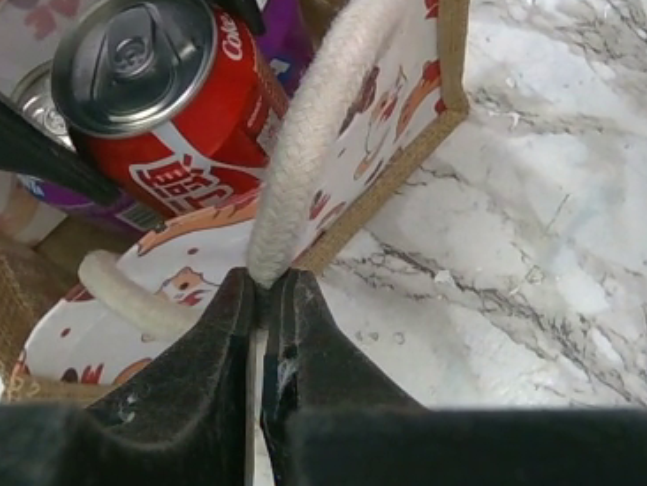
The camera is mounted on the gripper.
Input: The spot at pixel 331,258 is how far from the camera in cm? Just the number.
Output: 34.7
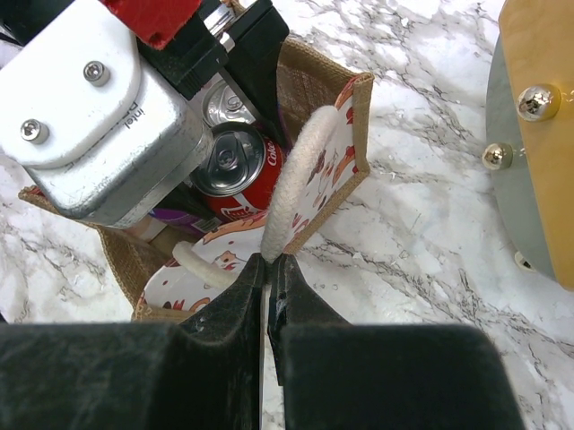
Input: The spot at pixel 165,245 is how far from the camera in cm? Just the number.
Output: 36.6
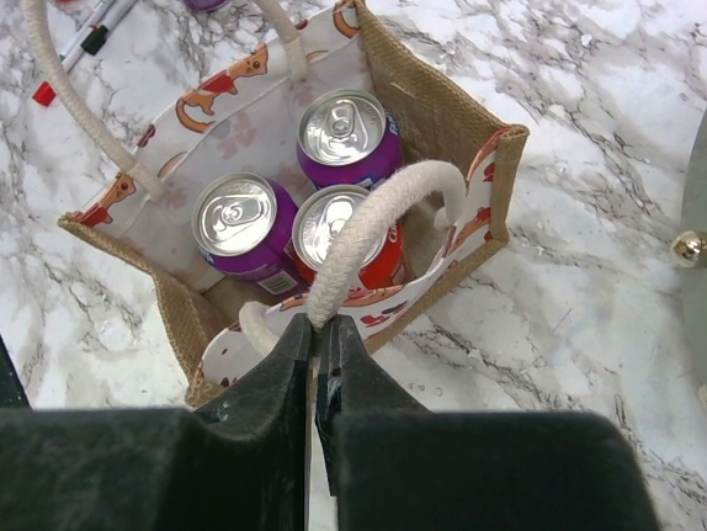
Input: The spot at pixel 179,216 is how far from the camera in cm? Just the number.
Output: 31.6
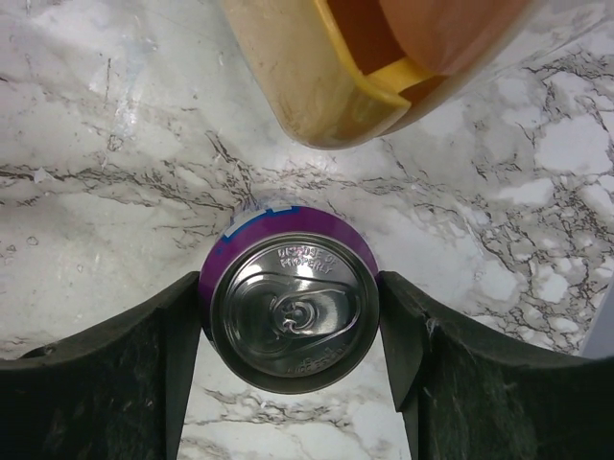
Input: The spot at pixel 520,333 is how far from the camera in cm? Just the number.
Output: 26.7
